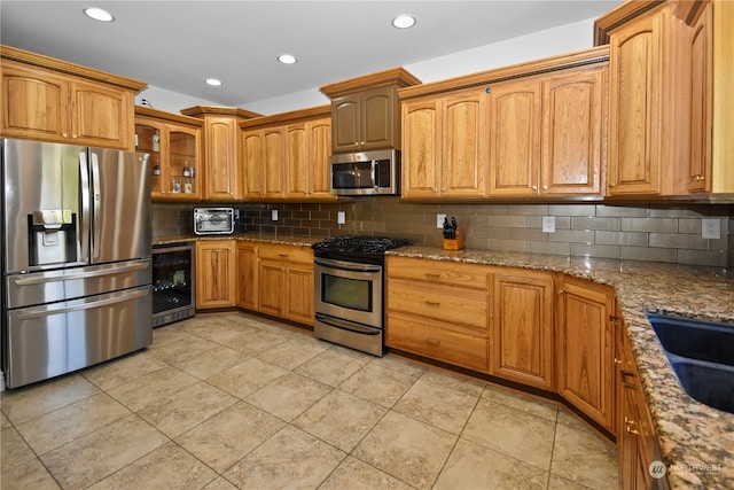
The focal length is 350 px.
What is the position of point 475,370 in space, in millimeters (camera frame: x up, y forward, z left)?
(-916, 2602, -794)

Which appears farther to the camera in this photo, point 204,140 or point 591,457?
point 204,140

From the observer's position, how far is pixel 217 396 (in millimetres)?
2395

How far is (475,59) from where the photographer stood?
10.2 feet

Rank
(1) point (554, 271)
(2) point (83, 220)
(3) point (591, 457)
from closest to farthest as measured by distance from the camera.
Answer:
1. (3) point (591, 457)
2. (1) point (554, 271)
3. (2) point (83, 220)

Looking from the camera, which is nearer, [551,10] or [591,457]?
[591,457]

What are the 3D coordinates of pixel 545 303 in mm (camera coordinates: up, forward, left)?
(-377, 2287, -1149)

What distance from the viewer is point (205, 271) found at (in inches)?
159

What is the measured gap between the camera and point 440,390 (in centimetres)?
248

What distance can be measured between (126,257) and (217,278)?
1.23 meters

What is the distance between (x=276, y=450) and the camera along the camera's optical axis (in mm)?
1872

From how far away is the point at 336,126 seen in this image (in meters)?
3.41

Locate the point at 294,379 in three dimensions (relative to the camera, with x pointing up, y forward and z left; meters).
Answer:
(-1.00, 2.64, 0.54)

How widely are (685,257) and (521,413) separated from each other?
1453mm

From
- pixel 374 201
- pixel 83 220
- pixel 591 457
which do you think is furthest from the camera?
pixel 374 201

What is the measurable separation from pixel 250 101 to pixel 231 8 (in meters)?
2.27

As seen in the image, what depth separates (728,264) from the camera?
216 centimetres

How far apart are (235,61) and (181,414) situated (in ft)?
10.1

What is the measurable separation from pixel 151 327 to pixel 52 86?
2079 millimetres

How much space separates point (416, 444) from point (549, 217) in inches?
75.6

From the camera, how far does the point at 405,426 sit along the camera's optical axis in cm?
207

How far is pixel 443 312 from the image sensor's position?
2703 millimetres
